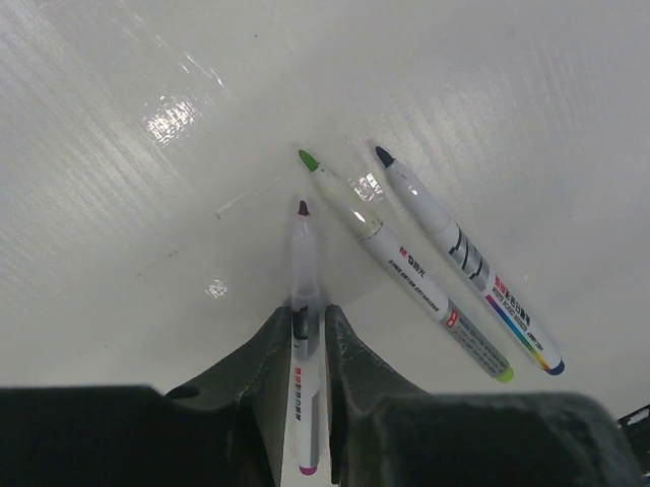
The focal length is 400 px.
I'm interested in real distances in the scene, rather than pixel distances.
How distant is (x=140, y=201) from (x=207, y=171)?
0.023 m

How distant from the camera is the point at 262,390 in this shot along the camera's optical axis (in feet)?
0.250

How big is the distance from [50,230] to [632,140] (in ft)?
0.648

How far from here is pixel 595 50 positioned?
12.1 centimetres

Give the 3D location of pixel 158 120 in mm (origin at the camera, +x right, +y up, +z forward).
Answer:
(-49, 37, 113)

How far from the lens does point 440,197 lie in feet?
0.448

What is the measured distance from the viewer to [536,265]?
0.156 m

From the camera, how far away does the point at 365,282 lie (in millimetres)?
147

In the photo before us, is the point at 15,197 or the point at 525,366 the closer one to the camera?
the point at 15,197

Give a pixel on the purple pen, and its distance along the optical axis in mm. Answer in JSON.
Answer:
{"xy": [303, 289], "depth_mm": 143}

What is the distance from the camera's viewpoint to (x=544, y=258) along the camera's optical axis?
15.5 cm

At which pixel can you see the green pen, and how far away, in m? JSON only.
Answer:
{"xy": [405, 272], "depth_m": 0.142}

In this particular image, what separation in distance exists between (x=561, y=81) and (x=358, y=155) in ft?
0.225

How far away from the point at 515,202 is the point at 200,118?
0.361ft

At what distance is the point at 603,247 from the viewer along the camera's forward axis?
15.7 centimetres

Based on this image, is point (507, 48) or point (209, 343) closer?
point (507, 48)

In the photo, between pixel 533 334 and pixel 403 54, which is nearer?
pixel 403 54

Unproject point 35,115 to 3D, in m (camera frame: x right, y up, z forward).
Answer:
(-0.082, 0.037, 0.108)

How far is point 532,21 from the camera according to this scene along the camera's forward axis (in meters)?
0.115
